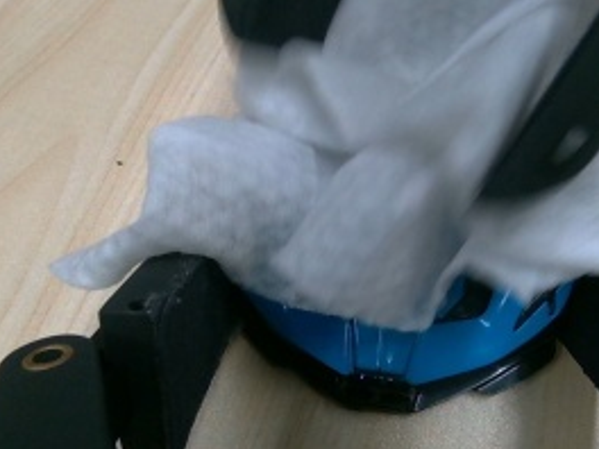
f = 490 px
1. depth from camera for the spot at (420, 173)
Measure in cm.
6.3
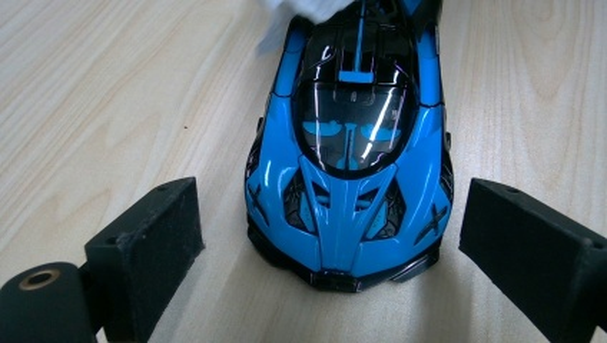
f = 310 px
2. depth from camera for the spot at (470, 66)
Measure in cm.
14.6
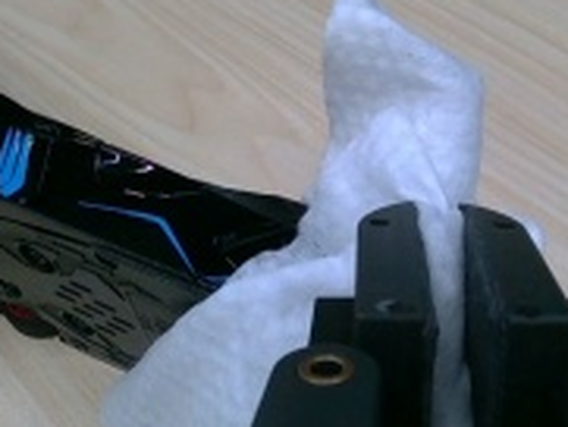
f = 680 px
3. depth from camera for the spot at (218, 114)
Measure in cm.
24.6
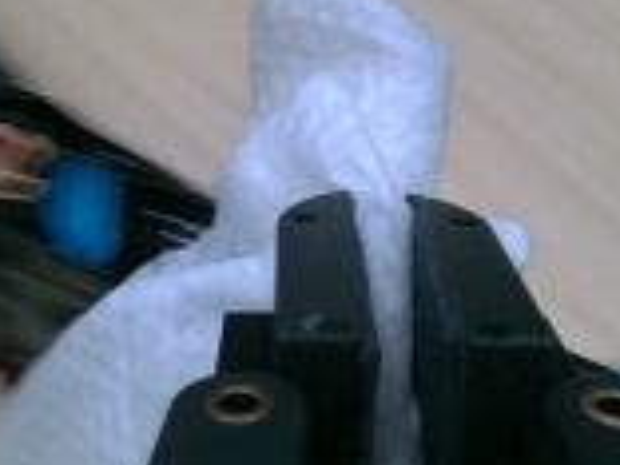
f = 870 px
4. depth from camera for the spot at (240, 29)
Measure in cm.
25.3
